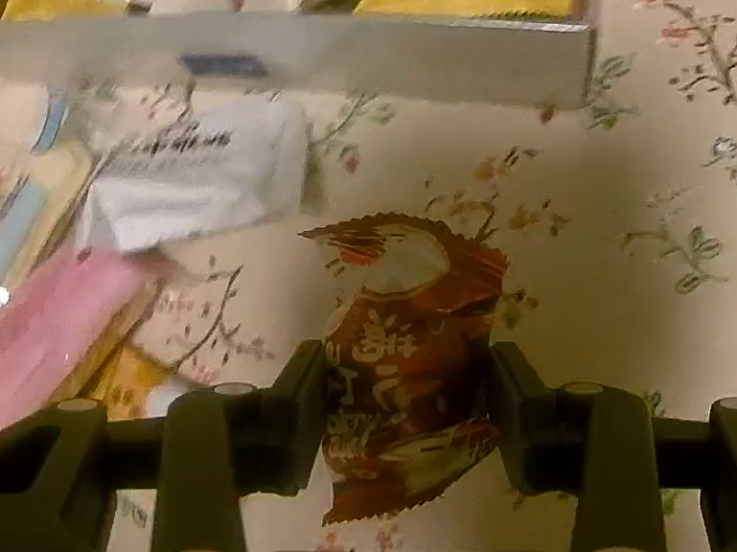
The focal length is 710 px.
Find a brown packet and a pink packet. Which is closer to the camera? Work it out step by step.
Brown packet: at (421, 288), depth ~ 12.9 cm
Pink packet: at (48, 340), depth ~ 20.0 cm
Compare the depths: 12.9 < 20.0
Answer: brown packet
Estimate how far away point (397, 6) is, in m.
0.228
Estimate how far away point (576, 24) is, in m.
0.194
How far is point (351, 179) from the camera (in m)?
0.237
